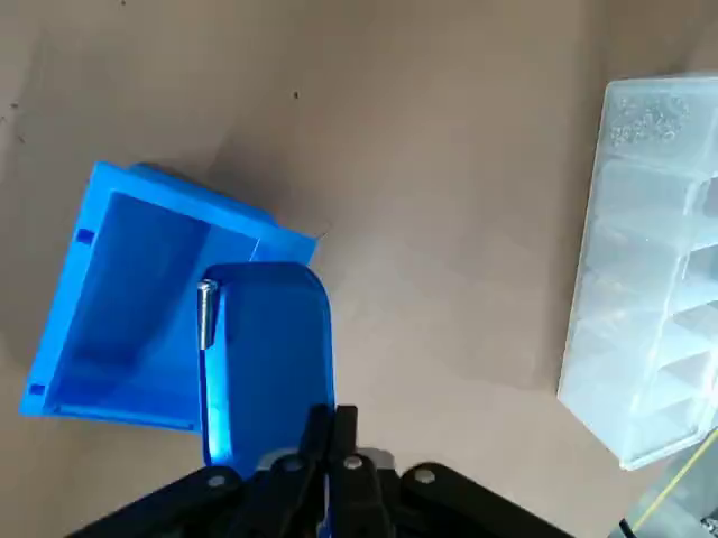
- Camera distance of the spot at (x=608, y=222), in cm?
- It's roughly 38.1 centimetres from the lens.
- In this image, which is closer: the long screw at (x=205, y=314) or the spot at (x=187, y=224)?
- Going with the long screw at (x=205, y=314).
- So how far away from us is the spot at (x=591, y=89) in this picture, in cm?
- 35.4 centimetres, roughly.
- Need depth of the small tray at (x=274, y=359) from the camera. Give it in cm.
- Around 16.0 centimetres.
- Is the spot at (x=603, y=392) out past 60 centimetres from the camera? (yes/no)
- No.
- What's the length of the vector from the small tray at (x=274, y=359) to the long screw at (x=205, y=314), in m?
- Around 0.030 metres, point to point.
